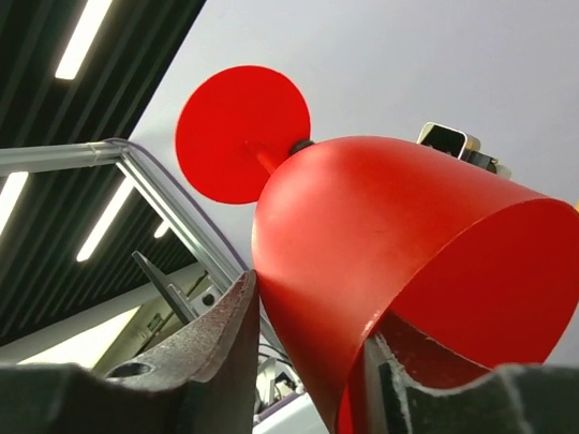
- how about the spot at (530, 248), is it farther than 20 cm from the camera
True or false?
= False.
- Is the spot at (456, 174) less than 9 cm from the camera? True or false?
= False.
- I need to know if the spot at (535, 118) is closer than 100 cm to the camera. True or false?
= True.
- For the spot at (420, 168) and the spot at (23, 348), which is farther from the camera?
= spot at (23, 348)
